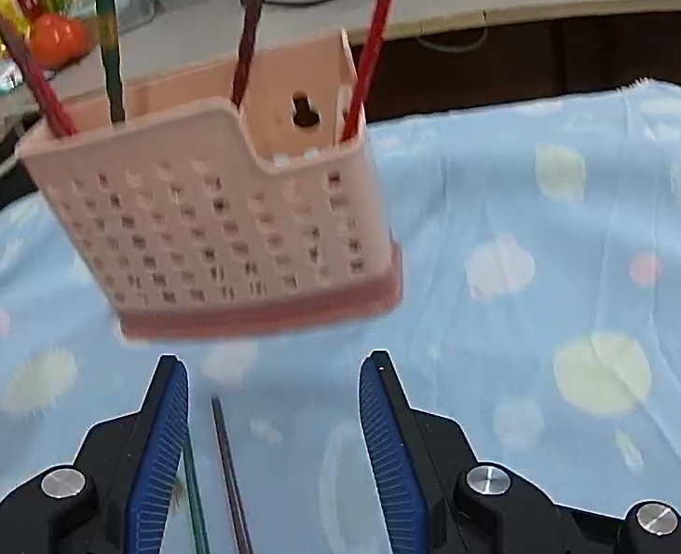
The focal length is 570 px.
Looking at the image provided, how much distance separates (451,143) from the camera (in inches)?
15.27

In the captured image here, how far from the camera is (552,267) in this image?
0.321 m

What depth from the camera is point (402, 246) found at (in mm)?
365

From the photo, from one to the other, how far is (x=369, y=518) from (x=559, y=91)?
681mm

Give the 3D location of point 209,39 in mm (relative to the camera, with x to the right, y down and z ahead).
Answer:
(-163, -301, 678)

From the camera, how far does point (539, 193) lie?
0.352 meters

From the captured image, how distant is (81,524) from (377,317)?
26.2cm

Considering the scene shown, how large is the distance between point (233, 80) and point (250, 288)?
0.115m

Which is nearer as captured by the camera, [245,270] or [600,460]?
[600,460]

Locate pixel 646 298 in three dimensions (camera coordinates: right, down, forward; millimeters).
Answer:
(167, 15, 284)

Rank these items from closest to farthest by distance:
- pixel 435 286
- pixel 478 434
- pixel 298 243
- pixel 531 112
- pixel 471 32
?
pixel 478 434, pixel 298 243, pixel 435 286, pixel 531 112, pixel 471 32

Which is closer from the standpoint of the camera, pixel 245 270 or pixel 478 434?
pixel 478 434

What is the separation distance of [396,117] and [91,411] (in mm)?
588

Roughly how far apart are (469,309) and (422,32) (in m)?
0.386

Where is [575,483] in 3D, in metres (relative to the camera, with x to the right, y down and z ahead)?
(0.104, 0.091, 0.227)

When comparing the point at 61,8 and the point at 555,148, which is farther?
the point at 61,8

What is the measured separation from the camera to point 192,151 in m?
0.260

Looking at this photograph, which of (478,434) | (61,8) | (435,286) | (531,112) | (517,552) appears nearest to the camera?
(517,552)

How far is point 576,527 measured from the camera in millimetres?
76

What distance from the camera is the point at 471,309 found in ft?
1.031

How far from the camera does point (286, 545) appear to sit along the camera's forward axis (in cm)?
24.1

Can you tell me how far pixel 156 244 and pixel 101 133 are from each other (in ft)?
0.237

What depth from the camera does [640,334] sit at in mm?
272
